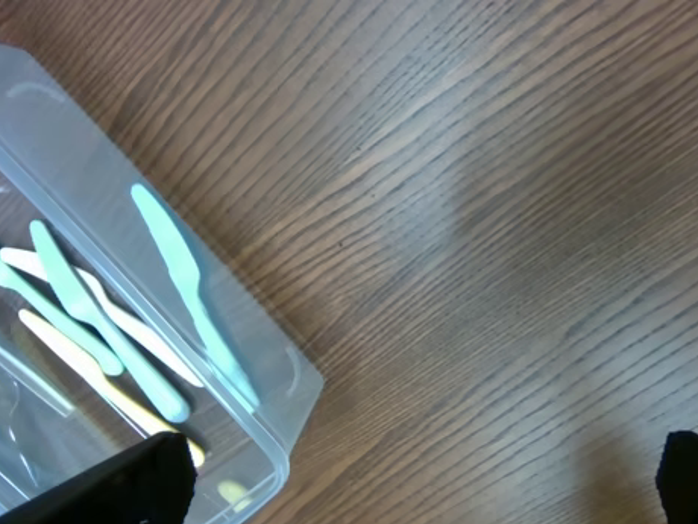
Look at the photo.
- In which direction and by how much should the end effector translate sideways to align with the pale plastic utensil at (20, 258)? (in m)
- Left 0.289 metres.
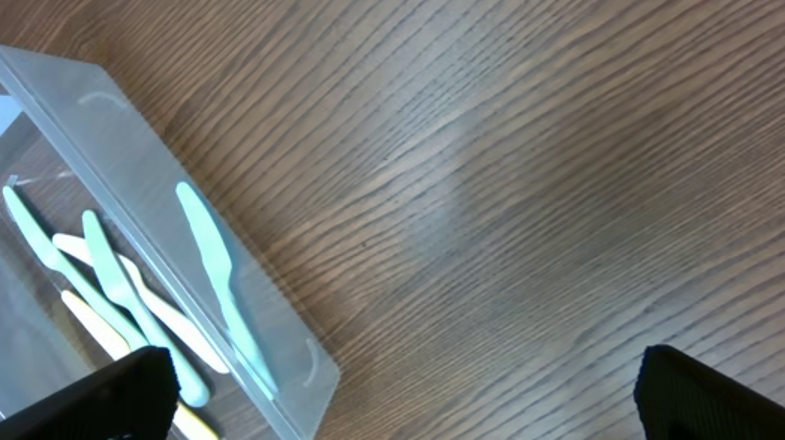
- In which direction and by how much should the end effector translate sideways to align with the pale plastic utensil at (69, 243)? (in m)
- Left 0.261 metres.
